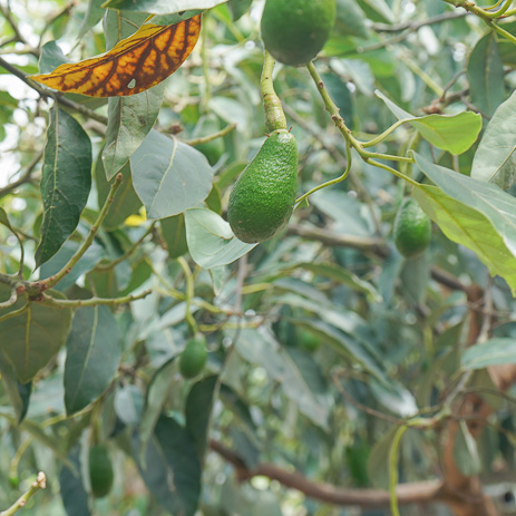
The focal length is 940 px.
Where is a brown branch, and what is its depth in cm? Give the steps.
Pixel: (330, 489)
Opposite edges: (210, 447), (439, 498)
Size in the image = √((439 - 210)² + (498 - 447)²) = 235 px
True size ≈ 46.6 cm
Distance = focal length · true size / size in the image = 940 · 46.6 / 235 = 186.4 cm
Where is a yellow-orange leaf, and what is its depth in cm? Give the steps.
Pixel: (128, 61)
Opposite edges: (48, 86), (197, 37)
Size in the image = √((197 - 48)² + (86 - 37)²) = 157 px
True size ≈ 11.5 cm
Distance = focal length · true size / size in the image = 940 · 11.5 / 157 = 68.9 cm
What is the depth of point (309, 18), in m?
0.548
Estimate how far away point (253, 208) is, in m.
0.653
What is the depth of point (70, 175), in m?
0.802
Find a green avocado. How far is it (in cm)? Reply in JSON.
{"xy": [300, 9], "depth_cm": 54.9}
